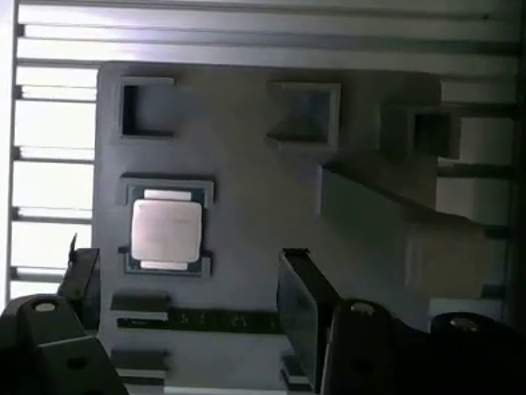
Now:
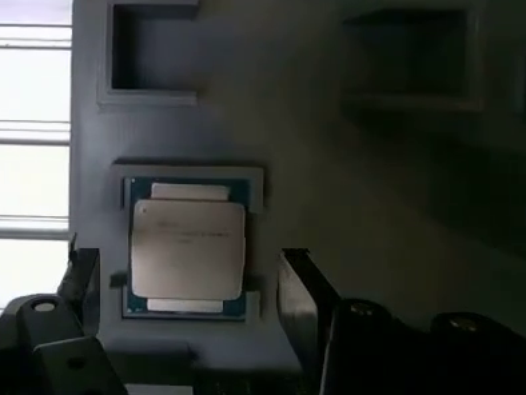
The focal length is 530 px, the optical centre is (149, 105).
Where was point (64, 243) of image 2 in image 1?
[88, 227]
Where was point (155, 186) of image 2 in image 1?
[147, 191]
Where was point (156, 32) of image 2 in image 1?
[150, 94]
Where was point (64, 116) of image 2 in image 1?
[91, 145]
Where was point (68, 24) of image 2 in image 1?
[94, 87]
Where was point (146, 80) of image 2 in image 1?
[142, 124]
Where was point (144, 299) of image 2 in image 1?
[139, 261]
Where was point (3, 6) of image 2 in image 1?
[52, 74]
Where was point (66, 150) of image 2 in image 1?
[91, 167]
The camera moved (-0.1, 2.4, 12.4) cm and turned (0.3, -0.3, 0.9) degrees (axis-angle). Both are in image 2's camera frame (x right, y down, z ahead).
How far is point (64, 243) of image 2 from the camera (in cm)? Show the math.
Match in image 1: (88, 227)
Lens distortion: small
Without the rotation = (88, 227) rotated by (-0.3, 0.3, -0.9) degrees = (93, 231)
Shift in x = 93 - 64 = 29 px
Pixels from centre = 93 - 149 = -56 px
Depth = (focal length * move right - pixels from centre * move ahead) / shift = (530 * (-0.1) - (-56) * 12.4) / 29 = (-53 - (-694.4)) / 29 = 641.4 / 29 = 22.1 cm
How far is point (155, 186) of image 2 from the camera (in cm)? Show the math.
Match in image 1: (147, 191)
Lens distortion: small
Without the rotation = (147, 191) rotated by (-0.3, 0.3, -0.9) degrees = (151, 194)
Shift in y = 194 - 186 = 8 px, too small to triangulate
Depth by eye ≈ 19.9 cm
